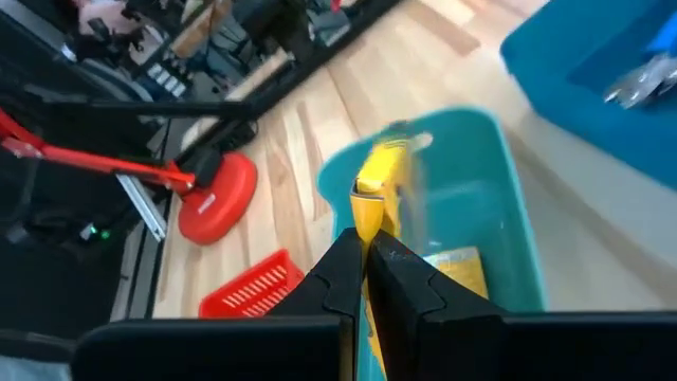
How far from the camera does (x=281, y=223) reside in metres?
0.414

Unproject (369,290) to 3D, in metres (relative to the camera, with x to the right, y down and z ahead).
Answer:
(0.010, 0.030, 0.102)

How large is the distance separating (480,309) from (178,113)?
1.933 ft

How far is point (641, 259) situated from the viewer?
198 millimetres

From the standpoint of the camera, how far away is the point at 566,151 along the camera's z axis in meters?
0.256

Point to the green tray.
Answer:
(506, 181)

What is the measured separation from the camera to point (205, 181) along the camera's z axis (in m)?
0.499

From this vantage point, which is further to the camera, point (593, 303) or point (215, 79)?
point (215, 79)

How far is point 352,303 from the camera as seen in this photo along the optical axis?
6.3 cm

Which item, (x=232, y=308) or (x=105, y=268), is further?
(x=105, y=268)

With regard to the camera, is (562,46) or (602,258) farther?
(562,46)

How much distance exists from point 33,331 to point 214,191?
2.182 m

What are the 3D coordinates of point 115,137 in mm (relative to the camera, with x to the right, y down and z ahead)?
(-366, -87, 569)

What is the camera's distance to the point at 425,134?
25.8 cm

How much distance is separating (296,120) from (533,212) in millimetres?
359

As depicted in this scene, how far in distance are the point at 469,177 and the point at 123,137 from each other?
0.565 meters

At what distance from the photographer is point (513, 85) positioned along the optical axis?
0.317m

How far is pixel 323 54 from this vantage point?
0.546 m
